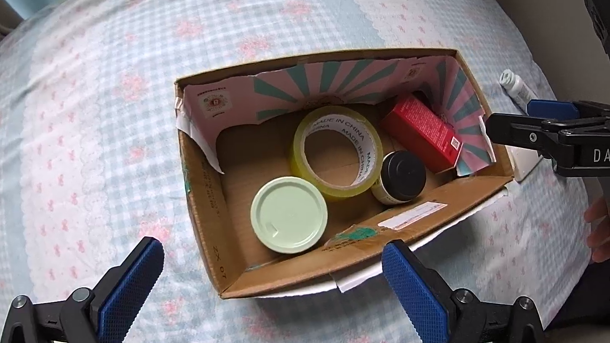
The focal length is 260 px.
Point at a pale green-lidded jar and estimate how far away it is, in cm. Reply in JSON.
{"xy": [288, 213], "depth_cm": 23.3}
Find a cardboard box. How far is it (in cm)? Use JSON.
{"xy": [362, 262], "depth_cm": 17.8}
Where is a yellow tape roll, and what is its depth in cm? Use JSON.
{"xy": [337, 153], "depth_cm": 29.2}
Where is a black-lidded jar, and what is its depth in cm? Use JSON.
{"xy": [403, 177], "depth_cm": 24.7}
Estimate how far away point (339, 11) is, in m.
0.360
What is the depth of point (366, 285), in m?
0.256
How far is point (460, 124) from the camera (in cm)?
26.7
